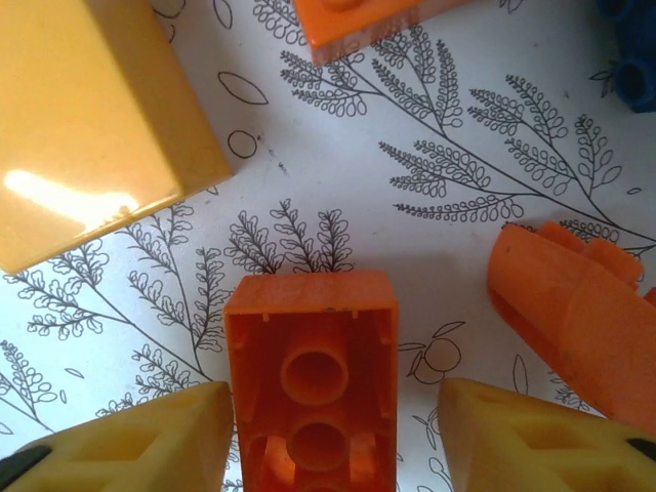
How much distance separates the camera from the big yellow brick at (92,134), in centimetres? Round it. 6 centimetres
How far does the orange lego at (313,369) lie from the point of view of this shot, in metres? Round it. 0.08 metres
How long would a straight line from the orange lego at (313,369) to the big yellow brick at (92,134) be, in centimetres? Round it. 6 centimetres
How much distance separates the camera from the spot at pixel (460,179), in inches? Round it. 3 inches
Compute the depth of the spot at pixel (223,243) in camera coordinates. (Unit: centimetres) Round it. 9 centimetres
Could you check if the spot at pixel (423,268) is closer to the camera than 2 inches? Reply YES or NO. NO
